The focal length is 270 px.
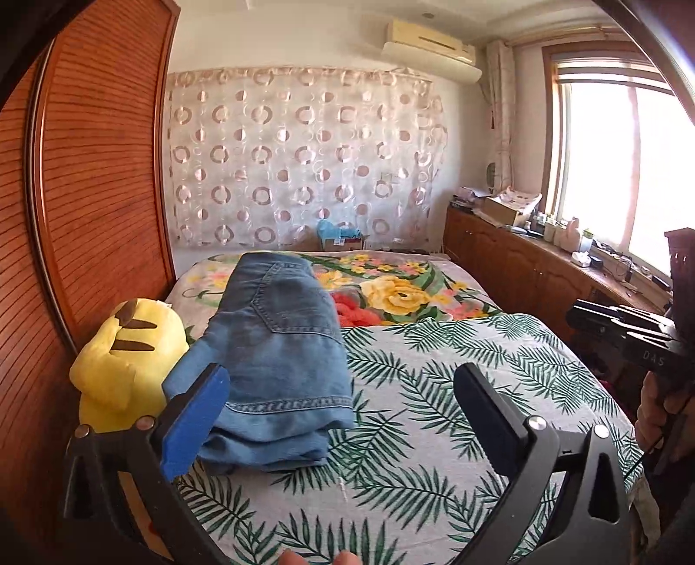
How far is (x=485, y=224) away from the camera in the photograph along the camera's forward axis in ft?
5.715

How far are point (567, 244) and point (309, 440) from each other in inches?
72.91

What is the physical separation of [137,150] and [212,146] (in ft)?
3.645

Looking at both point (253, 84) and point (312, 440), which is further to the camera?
point (253, 84)

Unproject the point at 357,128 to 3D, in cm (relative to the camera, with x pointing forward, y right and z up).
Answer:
(177.3, 12.2, 123.9)

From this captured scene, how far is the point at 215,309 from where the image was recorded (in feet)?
2.729

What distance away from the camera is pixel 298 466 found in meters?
0.224

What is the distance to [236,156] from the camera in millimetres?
1708

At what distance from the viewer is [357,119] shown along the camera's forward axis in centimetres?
173.9

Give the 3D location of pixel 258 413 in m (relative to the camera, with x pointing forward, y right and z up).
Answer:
(0.211, -0.073, -0.108)

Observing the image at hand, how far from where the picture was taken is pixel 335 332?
0.296 metres

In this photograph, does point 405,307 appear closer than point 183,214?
Yes

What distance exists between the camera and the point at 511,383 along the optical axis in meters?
0.339

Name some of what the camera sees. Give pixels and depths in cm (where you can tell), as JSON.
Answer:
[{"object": "folded jeans", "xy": [278, 348], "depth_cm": 26.6}, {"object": "wardrobe", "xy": [100, 174]}]

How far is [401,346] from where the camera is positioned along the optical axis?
1.383 feet

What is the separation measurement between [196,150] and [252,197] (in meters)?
0.603

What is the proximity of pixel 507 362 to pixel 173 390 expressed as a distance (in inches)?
18.51

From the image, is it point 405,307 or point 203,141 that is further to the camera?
point 203,141
